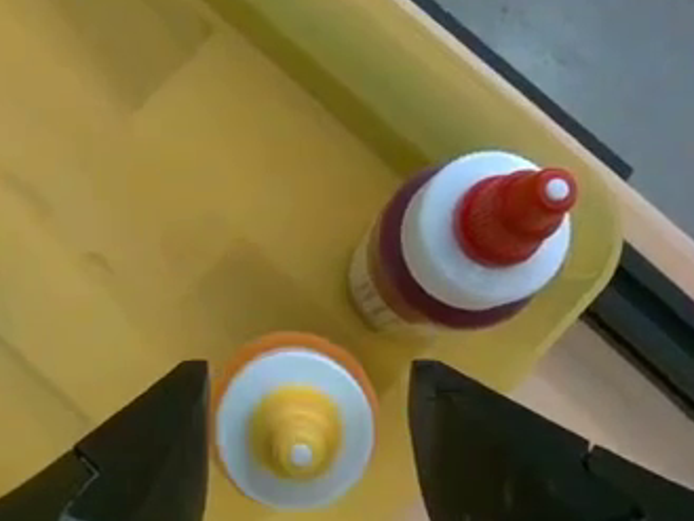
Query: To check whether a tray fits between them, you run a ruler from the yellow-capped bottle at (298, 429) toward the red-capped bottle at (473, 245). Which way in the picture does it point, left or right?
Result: Right.
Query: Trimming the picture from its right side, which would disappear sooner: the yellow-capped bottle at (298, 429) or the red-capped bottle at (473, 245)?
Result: The red-capped bottle.
